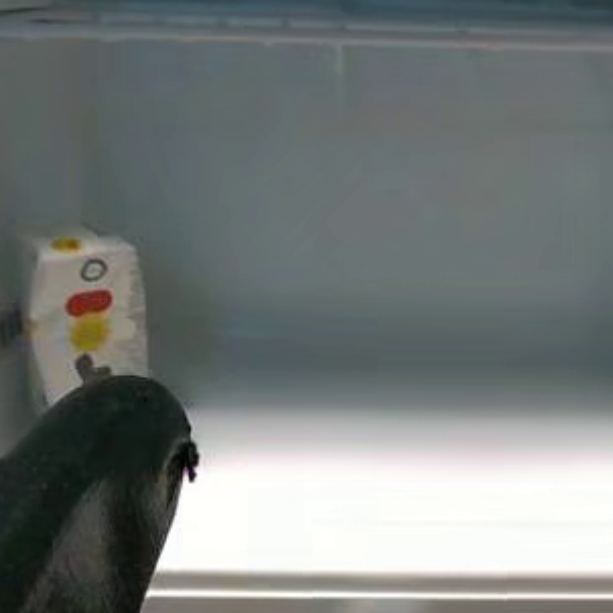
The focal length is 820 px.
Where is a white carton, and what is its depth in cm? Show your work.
Location: (86, 327)
Edges: (28, 320), (145, 309)
Span in the image = √((145 − 28)² + (320 − 309)²) = 118 px
Actual span ≈ 5.1 cm
Distance = focal length × actual span / span in the image = 820 × 5.1 / 118 = 35.4 cm
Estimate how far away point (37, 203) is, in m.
0.393
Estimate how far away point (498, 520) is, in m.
0.367
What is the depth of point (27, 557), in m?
0.063
